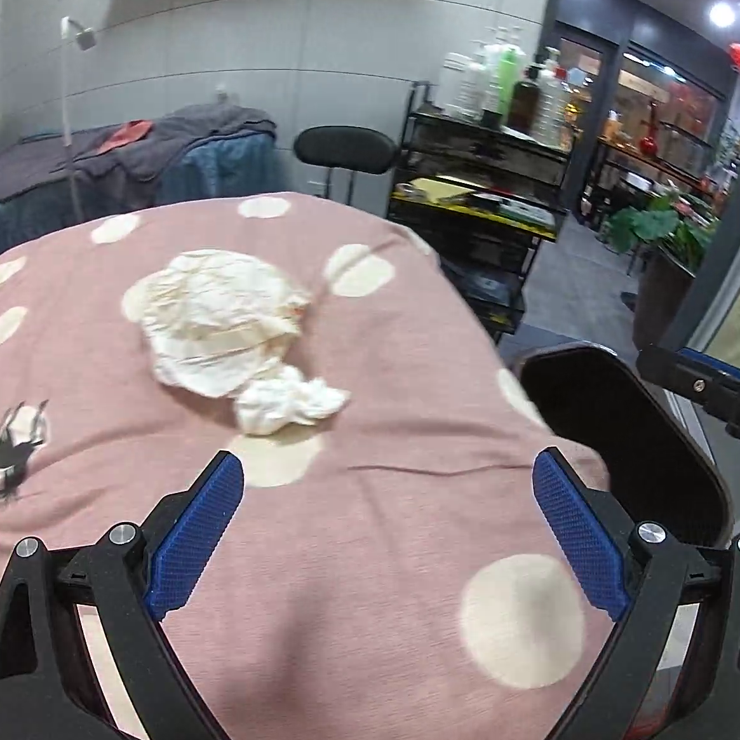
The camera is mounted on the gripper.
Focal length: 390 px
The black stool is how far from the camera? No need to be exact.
102 cm.
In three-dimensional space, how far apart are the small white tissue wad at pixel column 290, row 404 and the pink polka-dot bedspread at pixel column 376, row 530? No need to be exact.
11 cm.
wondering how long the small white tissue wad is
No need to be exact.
7 cm.
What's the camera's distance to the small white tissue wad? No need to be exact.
25 cm.
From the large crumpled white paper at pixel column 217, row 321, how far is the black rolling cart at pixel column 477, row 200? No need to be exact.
54 cm.
